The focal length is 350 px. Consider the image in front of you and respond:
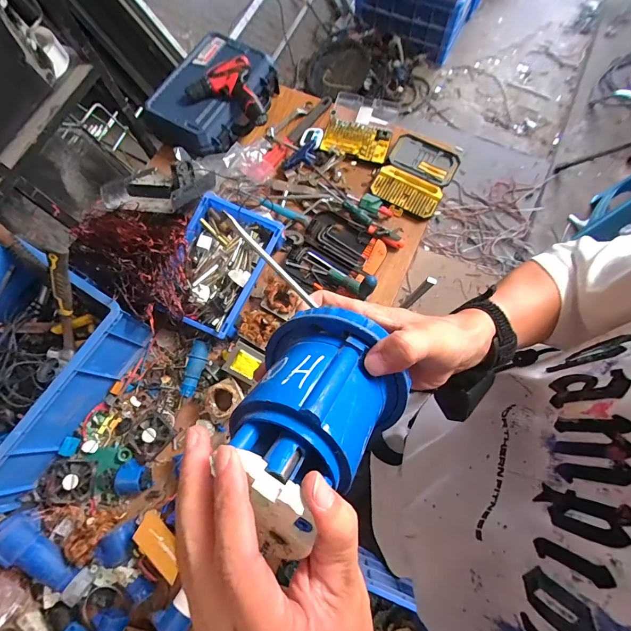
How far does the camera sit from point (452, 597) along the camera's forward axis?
1.160 feet

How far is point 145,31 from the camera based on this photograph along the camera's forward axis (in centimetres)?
148.0

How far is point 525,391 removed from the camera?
0.320m

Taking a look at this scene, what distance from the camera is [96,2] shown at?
4.808 feet

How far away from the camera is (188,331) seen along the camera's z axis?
0.858 metres

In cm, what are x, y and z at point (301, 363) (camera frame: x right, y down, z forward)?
(-0.8, 2.9, 20.9)

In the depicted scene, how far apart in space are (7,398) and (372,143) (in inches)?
43.60

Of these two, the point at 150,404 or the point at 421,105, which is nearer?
the point at 150,404

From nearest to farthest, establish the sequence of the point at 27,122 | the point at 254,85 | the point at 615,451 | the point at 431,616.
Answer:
1. the point at 615,451
2. the point at 431,616
3. the point at 27,122
4. the point at 254,85

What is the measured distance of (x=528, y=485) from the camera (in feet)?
0.916

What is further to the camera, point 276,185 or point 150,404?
point 276,185

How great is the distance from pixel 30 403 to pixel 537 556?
94.9 cm

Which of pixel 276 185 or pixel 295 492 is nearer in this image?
pixel 295 492

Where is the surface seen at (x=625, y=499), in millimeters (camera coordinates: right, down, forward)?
(185, 110, 210)

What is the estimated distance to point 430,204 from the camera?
973mm

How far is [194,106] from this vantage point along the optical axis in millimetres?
958

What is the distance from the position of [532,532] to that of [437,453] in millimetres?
168

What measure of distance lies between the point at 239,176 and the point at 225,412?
0.651 metres

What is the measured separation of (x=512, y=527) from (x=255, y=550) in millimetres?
229

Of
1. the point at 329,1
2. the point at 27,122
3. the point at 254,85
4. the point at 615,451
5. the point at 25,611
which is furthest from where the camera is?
the point at 329,1

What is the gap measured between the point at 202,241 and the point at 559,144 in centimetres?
241.1

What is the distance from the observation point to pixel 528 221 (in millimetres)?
1903

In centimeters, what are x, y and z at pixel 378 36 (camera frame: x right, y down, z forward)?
(39.8, -175.7, 221.5)
